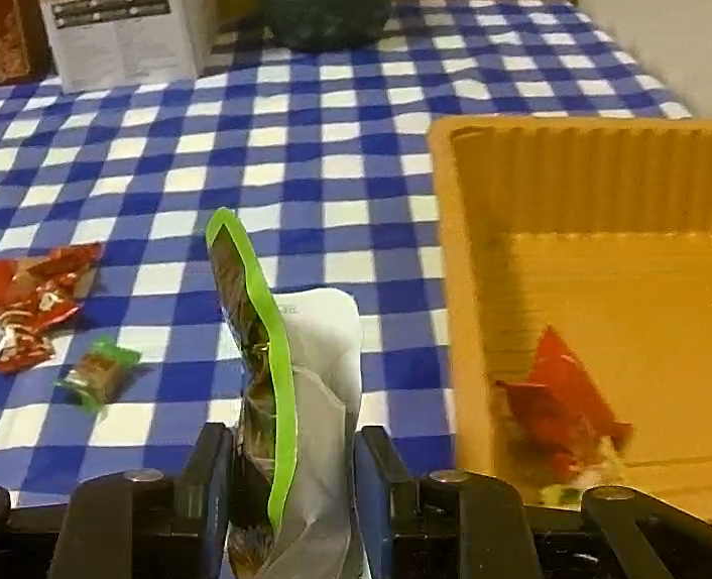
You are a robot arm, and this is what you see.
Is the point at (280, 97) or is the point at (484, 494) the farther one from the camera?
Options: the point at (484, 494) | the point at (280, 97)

the point at (280, 97)

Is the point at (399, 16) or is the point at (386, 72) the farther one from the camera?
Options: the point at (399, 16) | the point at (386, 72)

the point at (399, 16)

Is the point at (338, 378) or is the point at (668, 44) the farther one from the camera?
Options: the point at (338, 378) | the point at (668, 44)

the point at (668, 44)

